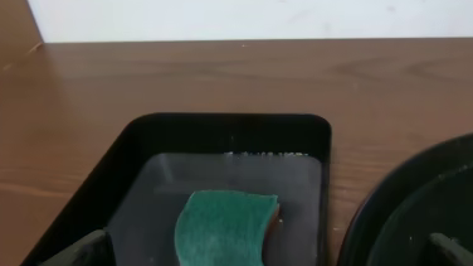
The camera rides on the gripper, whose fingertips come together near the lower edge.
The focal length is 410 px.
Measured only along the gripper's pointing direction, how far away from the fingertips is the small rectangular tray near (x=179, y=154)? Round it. 11in more.
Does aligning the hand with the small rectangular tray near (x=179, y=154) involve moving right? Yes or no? No.
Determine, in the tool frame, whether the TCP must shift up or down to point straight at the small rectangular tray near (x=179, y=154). Go down.
